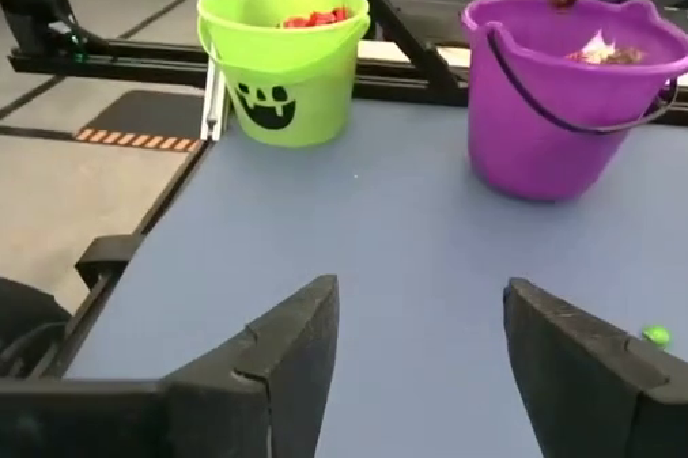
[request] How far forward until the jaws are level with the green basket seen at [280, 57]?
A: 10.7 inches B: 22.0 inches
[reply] A: 10.7 inches
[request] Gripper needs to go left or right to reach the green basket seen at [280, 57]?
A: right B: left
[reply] B: left
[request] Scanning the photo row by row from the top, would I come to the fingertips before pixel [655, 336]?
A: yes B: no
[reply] A: yes
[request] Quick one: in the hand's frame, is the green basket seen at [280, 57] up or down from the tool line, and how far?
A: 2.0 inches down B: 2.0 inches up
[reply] B: 2.0 inches up
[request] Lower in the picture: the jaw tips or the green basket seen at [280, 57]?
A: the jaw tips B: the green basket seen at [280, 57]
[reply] A: the jaw tips
